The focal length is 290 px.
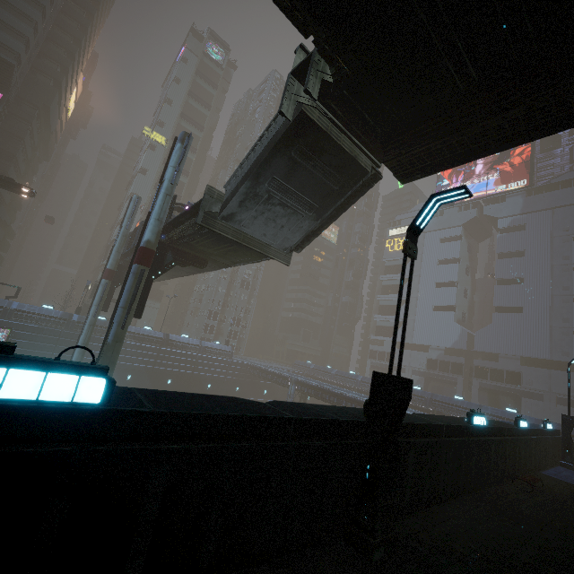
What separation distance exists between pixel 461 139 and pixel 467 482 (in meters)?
10.6

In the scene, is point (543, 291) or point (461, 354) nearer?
point (543, 291)

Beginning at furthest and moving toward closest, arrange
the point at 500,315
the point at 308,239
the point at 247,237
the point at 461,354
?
1. the point at 461,354
2. the point at 500,315
3. the point at 308,239
4. the point at 247,237

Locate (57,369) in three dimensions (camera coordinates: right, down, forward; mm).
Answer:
(-2344, 839, 2936)

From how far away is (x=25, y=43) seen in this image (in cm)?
4144

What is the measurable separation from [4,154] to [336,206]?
5648cm

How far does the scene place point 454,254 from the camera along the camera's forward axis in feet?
231

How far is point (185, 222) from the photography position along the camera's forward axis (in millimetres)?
16078

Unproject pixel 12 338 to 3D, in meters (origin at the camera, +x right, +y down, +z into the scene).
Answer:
(-31.46, 5.90, 32.84)

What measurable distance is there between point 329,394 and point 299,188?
2994cm

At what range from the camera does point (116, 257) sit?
27.9 meters

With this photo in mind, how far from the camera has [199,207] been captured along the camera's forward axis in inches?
510

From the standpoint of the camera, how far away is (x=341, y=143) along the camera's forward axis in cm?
1147

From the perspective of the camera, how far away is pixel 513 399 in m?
53.7

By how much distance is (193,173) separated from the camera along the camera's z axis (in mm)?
67188

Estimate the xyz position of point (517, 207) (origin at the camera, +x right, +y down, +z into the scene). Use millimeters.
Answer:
(50544, -17372, 62812)

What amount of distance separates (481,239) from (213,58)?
267ft

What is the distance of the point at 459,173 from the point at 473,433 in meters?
84.1

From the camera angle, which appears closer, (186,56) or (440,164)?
(440,164)

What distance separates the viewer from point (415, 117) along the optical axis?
9180mm

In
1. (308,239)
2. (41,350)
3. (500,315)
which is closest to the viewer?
(308,239)

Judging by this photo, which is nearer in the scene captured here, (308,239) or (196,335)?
(308,239)

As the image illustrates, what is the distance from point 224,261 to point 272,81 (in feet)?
254
